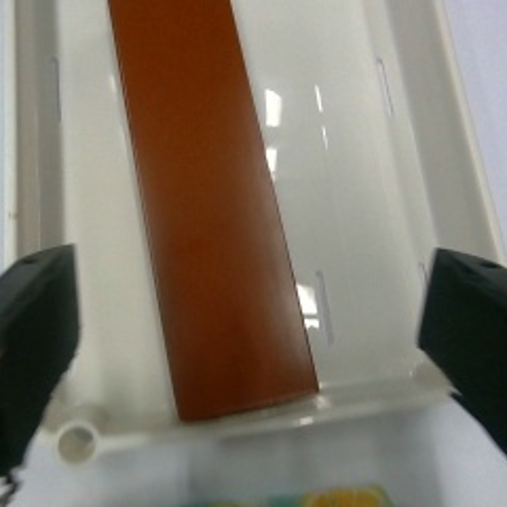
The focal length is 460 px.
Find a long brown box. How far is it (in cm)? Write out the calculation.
Pixel: (239, 362)
Edges: (144, 212), (271, 187)
Span in the image = √((271 - 144)² + (212 - 187)²) = 129 px
True span ≈ 4.6 cm
Distance from the camera = focal length × true span / span in the image = 460 × 4.6 / 129 = 16.4 cm
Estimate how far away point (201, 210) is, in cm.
16.2
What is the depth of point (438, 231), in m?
0.229
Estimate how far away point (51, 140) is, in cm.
21.3
